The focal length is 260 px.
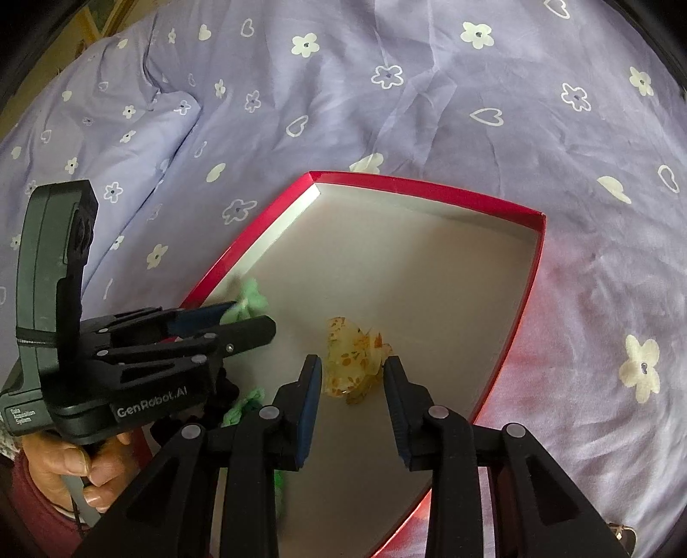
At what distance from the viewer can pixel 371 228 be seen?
195mm

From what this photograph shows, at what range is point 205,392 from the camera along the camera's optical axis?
3.88 inches

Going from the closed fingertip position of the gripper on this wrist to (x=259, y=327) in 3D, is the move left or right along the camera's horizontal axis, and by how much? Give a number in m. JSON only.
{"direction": "left", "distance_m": 0.055}

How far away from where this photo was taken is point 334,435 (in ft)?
0.41

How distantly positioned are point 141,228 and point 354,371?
47.2 centimetres

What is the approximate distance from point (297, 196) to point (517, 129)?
9.00 inches

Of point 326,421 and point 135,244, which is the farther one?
point 135,244

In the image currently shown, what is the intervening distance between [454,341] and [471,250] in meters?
0.06

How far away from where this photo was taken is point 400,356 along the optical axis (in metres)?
0.14

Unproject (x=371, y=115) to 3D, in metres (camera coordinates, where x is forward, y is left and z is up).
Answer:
(0.262, -0.026, 0.213)

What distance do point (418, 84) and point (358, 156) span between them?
0.445 ft

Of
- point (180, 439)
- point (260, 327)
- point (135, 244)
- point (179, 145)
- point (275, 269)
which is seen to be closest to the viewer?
point (180, 439)

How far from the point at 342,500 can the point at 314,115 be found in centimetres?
38.8

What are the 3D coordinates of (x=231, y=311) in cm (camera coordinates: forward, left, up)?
(17.9, 8.6, -1.3)

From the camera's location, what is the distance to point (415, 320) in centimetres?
14.6

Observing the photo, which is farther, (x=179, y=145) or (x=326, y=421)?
(x=179, y=145)

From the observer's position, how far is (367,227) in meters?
0.20

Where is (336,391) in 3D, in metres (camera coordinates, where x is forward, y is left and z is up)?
(0.117, 0.006, -0.045)

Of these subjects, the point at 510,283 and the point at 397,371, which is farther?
the point at 510,283

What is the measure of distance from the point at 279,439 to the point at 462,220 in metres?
0.17

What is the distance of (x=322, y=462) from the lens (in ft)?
0.38

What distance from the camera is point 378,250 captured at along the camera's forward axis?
18.2 cm

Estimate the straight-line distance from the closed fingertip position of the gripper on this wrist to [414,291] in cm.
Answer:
6.0

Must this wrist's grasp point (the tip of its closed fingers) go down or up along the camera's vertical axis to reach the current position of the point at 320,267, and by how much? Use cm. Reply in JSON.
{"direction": "up", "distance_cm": 5.6}

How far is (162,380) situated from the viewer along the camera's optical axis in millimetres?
83

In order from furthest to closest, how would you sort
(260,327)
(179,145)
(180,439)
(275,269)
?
1. (179,145)
2. (275,269)
3. (260,327)
4. (180,439)

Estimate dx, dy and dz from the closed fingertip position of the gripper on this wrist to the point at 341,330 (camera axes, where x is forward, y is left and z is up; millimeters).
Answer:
(3, 5, 18)
